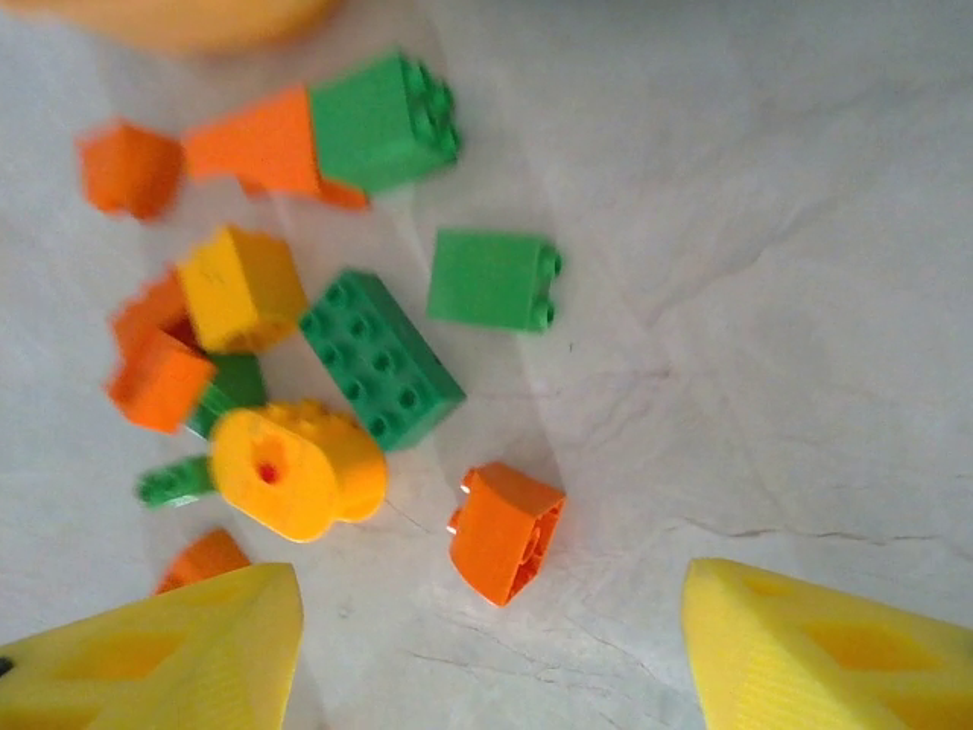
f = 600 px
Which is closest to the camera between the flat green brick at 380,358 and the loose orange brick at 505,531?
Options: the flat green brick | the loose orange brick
the loose orange brick
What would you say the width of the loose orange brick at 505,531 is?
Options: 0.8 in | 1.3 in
1.3 in
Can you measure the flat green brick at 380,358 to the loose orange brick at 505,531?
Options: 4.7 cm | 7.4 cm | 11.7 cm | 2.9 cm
7.4 cm
